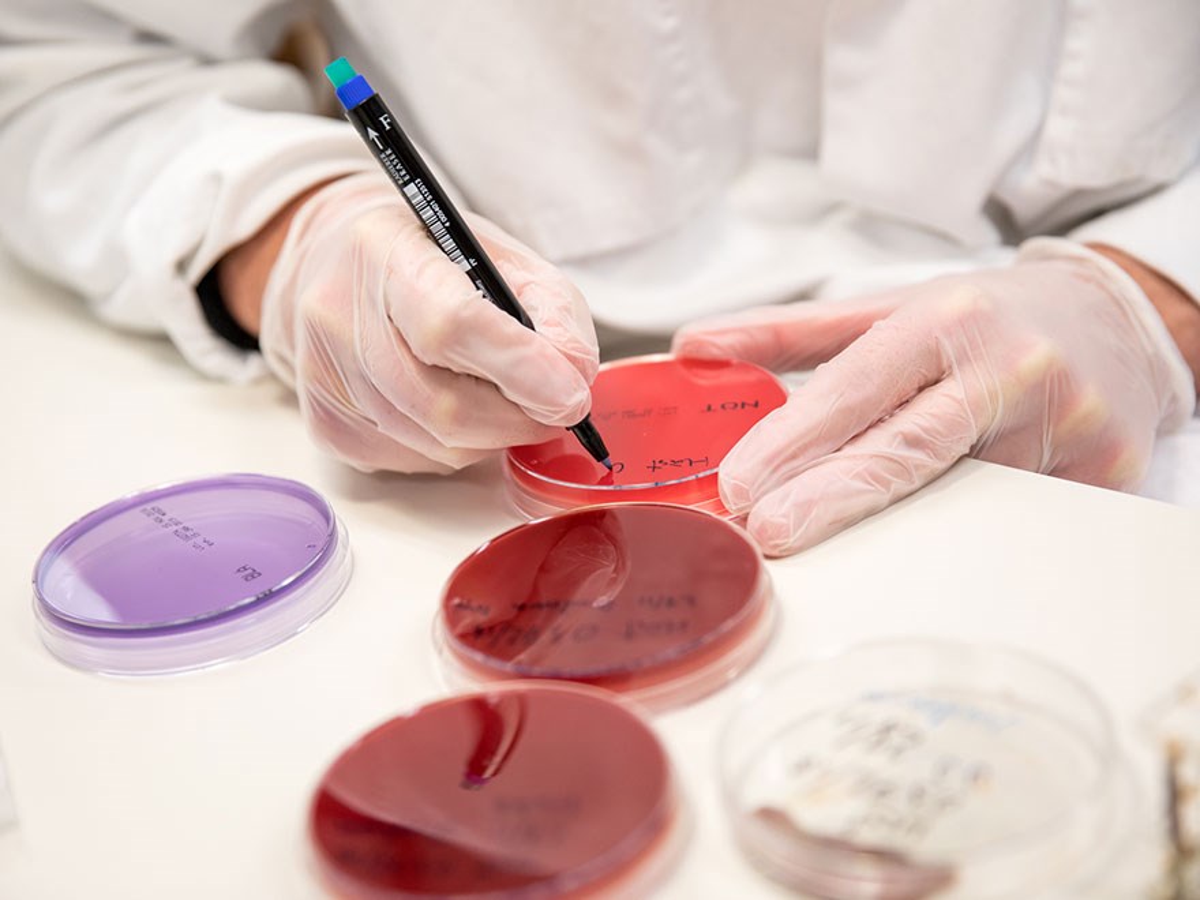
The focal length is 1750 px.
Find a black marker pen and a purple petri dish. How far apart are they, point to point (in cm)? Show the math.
Black marker pen: pixel (435, 209), depth ≈ 49.3 cm
Purple petri dish: pixel (188, 576), depth ≈ 48.1 cm
Difference in the image plane ≈ 12.3 cm
Depth difference = 49.3 - 48.1 = 1.2 cm
Distance = √(difference in the image plane² + depth difference²) = √(12.3² + 1.2²) = 12.4 cm
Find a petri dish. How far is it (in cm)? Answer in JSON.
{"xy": [610, 604], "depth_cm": 43.5}
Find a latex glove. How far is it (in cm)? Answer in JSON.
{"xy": [417, 337], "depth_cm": 48.5}
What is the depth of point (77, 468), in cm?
56.6
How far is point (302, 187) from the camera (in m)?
0.618
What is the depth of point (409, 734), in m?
0.404
